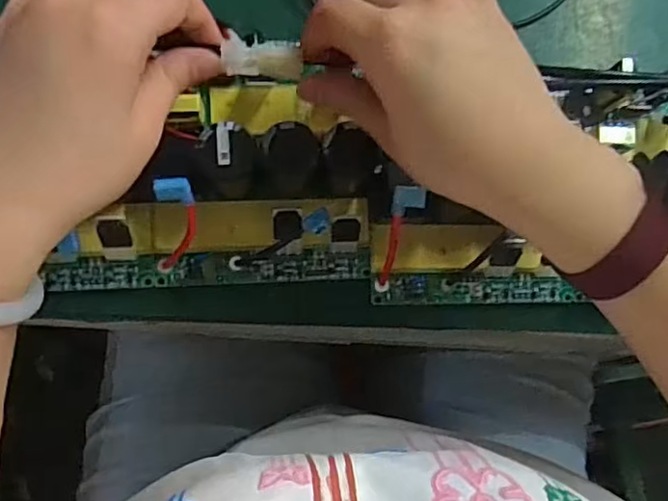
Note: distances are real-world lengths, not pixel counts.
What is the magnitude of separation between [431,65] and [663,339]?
16.0cm

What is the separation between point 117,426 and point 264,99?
11.47 inches

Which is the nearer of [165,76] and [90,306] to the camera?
[165,76]

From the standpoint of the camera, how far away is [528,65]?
0.891 ft

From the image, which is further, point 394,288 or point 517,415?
point 517,415

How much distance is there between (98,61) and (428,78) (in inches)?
4.87

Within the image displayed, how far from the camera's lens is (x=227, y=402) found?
19.41 inches

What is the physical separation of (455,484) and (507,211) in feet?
0.386

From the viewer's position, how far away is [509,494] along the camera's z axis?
25.5 centimetres

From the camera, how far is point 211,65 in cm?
29.7

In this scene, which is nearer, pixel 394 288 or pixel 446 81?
pixel 446 81

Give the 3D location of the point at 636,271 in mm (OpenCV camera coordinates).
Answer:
(124, 9, 251)

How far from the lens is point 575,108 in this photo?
1.221ft

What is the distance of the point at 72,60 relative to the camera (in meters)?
0.235

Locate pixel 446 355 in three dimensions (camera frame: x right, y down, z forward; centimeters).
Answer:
(10.0, 9.3, 54.3)

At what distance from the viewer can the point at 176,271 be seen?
1.162ft

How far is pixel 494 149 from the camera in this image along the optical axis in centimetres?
24.5

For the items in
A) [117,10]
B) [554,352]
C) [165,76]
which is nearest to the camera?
[117,10]

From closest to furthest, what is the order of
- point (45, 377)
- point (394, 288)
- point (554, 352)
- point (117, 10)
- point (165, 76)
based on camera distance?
point (117, 10) < point (165, 76) < point (394, 288) < point (554, 352) < point (45, 377)

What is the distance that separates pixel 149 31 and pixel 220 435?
322mm

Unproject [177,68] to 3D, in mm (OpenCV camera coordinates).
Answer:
(-69, -81, 289)

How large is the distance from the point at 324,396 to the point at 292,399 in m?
0.031

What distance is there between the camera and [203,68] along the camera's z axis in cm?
29.6
